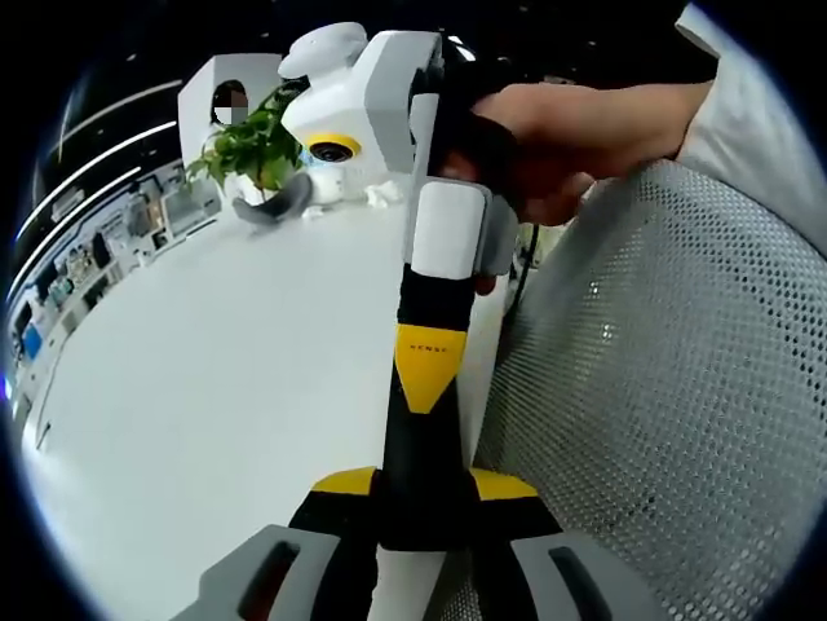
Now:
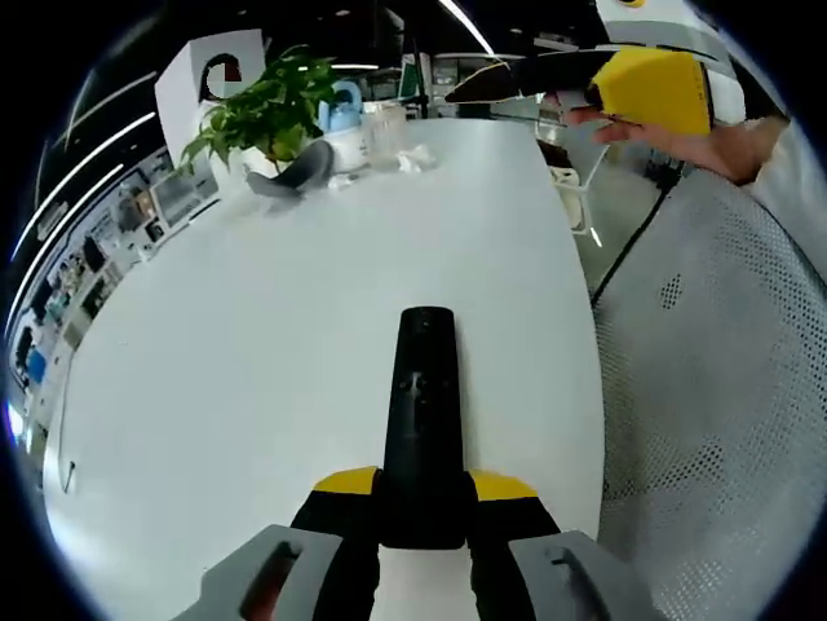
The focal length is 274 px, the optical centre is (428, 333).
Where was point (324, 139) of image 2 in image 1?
[306, 172]
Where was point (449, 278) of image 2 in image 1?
[364, 297]
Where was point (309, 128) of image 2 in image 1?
[294, 161]
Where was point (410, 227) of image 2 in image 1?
[352, 253]
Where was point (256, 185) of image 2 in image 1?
[240, 211]
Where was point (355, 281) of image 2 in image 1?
[289, 297]
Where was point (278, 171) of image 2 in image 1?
[264, 199]
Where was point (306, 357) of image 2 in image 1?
[232, 353]
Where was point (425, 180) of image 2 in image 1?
[390, 214]
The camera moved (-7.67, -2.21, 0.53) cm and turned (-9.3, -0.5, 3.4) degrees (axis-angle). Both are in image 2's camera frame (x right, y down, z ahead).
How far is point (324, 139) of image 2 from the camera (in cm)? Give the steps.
Same point in image 1: (306, 172)
Lens distortion: too large to triangulate
Estimated depth ~ 40.7 cm
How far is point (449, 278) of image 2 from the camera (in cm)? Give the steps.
Same point in image 1: (364, 297)
Lens distortion: small
Without the rotation = (364, 297) rotated by (9.3, 0.5, -3.4) degrees = (361, 254)
Shift in x = 361 - 449 = -88 px
Pixels from centre = 361 - 428 = -67 px
Depth = (focal length * move right - pixels from centre * move ahead) / shift = (274 * (-7.67) - (-67) * 0.53) / (-88) = (-2101.58 - (-35.51)) / (-88) = -2066.07 / (-88) = 23.5 cm
